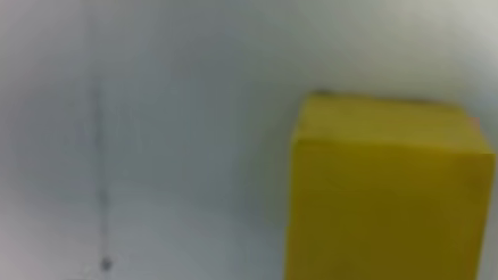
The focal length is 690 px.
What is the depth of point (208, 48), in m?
0.182
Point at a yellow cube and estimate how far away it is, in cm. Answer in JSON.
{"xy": [388, 211], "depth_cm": 15.2}
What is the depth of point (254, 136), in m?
0.190
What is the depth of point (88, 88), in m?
0.190
